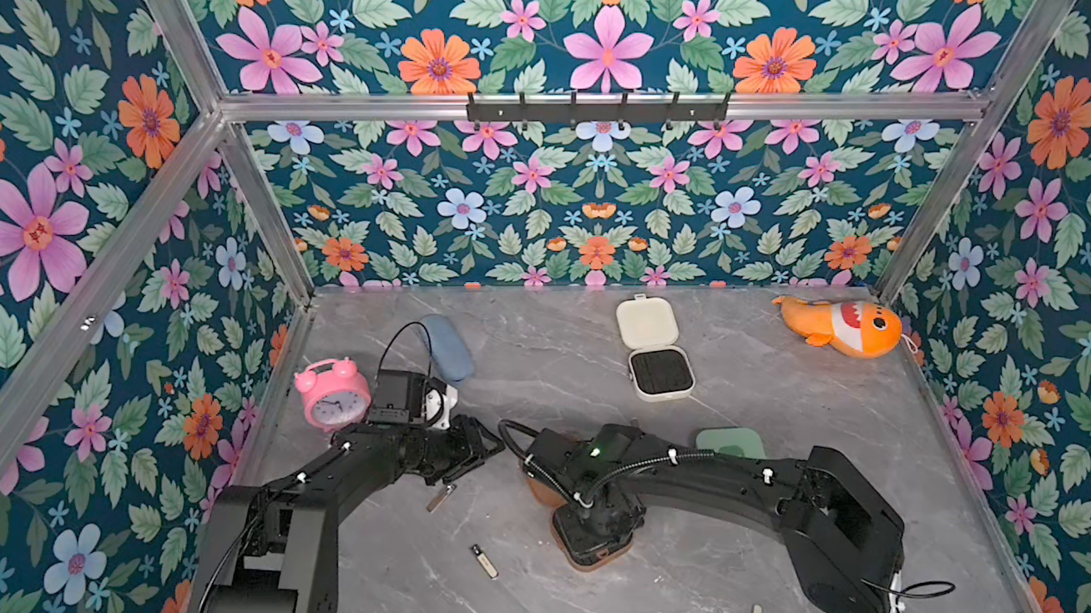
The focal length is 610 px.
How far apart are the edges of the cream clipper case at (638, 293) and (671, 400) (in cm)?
22.5
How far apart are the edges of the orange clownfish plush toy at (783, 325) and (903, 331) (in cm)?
19.6
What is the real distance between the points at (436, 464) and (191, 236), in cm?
52.4
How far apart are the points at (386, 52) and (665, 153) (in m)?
0.467
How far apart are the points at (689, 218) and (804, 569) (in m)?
0.768
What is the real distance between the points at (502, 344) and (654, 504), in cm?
59.6
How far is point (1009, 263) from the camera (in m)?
0.940
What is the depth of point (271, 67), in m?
0.913
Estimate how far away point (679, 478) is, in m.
0.581
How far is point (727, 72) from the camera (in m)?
0.926
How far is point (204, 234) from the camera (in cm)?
95.7
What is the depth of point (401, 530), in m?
0.929
